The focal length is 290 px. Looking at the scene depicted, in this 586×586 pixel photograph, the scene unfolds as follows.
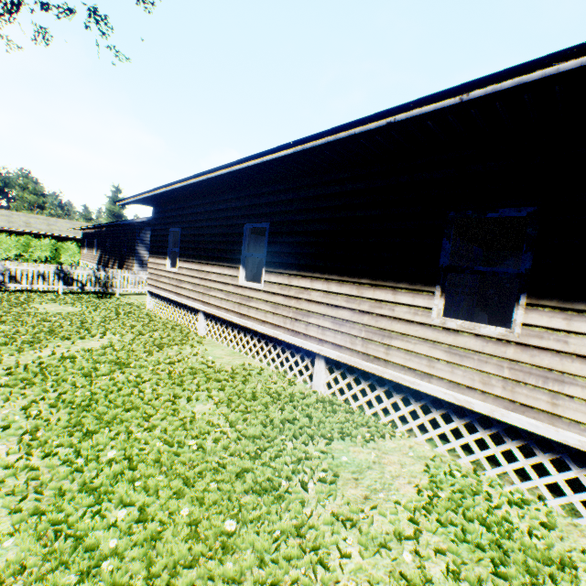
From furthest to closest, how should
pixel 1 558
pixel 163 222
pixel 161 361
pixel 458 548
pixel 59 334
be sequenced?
1. pixel 163 222
2. pixel 59 334
3. pixel 161 361
4. pixel 458 548
5. pixel 1 558

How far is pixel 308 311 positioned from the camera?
19.8 feet

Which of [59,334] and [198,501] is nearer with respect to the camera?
[198,501]

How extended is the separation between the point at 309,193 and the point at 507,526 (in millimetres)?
5743

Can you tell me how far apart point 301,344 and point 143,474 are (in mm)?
3484

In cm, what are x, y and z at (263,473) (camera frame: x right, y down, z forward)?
(-35, 211, 342)

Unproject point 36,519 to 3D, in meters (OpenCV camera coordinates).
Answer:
(-2.24, 1.98, 2.56)

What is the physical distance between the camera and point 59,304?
11.9 meters

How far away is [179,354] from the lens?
729 cm

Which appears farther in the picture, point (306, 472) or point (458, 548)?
point (306, 472)

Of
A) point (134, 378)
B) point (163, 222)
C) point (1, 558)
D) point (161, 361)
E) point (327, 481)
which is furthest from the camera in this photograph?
point (163, 222)

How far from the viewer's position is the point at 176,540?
2.47 meters

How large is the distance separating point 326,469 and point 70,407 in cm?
388

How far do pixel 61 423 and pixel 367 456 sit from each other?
13.5 feet

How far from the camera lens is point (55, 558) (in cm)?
223

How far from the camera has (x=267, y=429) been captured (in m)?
4.30

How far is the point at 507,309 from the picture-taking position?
11805 mm

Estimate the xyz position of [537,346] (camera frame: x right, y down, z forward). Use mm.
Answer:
(2853, 626, 3426)

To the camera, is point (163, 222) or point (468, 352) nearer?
point (468, 352)

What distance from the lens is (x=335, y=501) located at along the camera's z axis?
3.15m

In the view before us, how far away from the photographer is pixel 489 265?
1229 cm

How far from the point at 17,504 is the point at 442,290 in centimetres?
532

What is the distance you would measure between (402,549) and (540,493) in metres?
2.28
